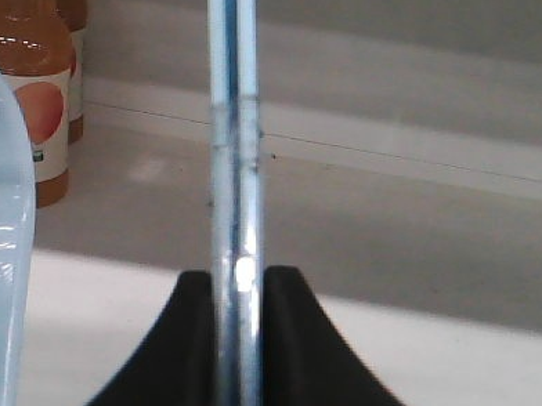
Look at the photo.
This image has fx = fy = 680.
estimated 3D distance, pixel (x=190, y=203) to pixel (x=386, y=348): 0.18 m
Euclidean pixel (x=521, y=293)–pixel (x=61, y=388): 0.32 m
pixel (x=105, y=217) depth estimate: 0.48 m
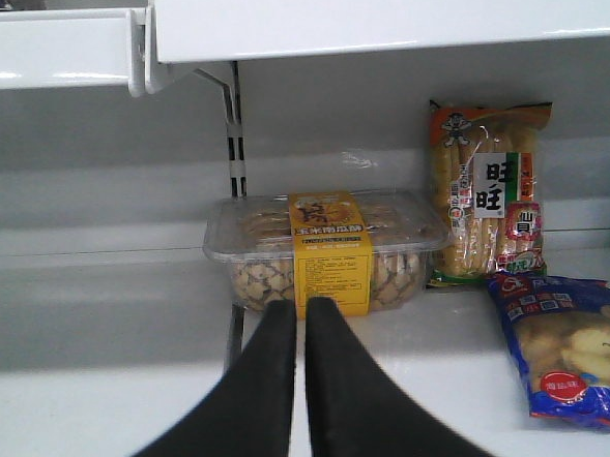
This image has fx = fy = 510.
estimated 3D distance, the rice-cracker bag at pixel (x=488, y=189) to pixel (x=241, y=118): 0.28 m
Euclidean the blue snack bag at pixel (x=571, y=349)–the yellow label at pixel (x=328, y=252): 0.21 m
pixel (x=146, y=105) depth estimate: 0.55 m
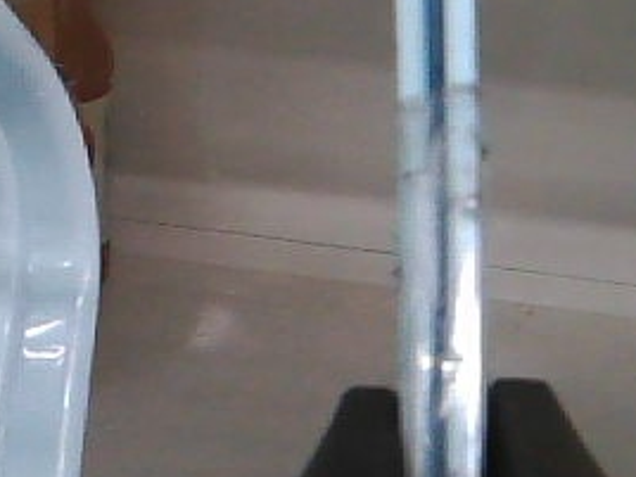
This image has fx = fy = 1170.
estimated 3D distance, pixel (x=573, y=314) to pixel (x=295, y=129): 0.17 m
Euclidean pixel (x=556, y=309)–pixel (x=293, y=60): 0.18 m
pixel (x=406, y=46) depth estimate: 0.11 m
